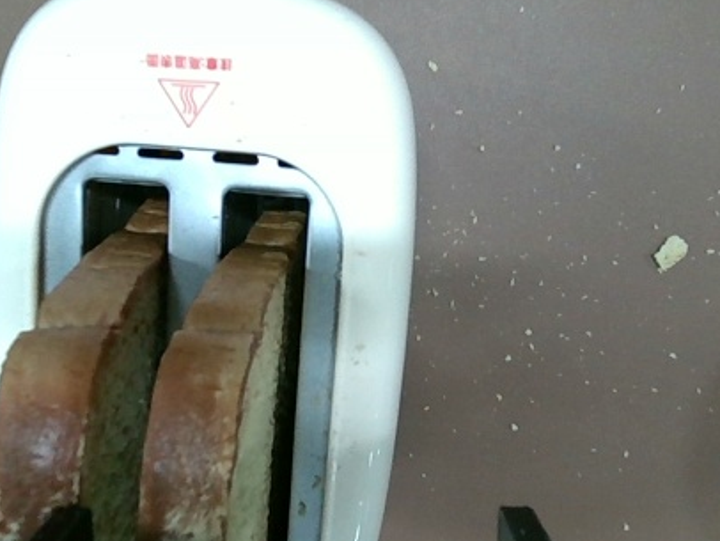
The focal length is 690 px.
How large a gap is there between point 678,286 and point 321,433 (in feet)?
0.801

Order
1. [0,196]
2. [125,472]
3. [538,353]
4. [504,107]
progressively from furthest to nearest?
[538,353]
[504,107]
[0,196]
[125,472]

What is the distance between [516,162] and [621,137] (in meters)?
0.055

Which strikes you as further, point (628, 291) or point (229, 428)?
point (628, 291)

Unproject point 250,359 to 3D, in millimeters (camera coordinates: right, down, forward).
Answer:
(-24, 20, 153)

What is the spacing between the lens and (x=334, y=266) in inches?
8.01

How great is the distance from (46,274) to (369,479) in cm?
11.8

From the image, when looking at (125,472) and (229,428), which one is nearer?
(229,428)

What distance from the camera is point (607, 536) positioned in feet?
1.294

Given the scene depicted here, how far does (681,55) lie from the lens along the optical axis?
34.9cm

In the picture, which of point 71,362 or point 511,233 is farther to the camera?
point 511,233

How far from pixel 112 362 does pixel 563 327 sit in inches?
10.71

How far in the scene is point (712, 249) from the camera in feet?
1.203

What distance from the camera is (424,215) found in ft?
1.186

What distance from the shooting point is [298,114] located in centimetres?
19.4

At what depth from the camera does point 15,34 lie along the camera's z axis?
1.118 ft

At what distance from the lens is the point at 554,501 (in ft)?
1.282

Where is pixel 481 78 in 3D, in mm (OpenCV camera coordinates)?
(62, -97, 350)

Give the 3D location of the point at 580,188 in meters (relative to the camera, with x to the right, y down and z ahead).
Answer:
(0.115, -0.042, 0.360)

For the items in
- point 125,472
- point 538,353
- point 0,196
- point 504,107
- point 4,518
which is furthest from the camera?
point 538,353

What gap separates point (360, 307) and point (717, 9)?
26.9 centimetres

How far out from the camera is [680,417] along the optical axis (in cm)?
38.3

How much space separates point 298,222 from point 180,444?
0.097m
